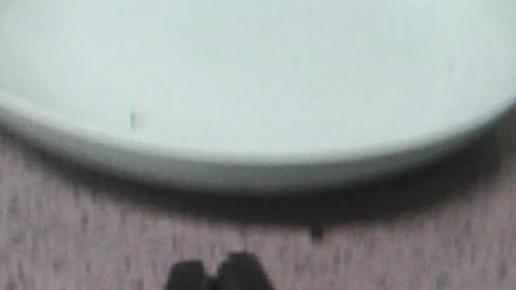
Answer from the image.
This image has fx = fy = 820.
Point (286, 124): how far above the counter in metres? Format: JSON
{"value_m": 0.000}
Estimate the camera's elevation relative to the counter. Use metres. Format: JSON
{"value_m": 0.141}
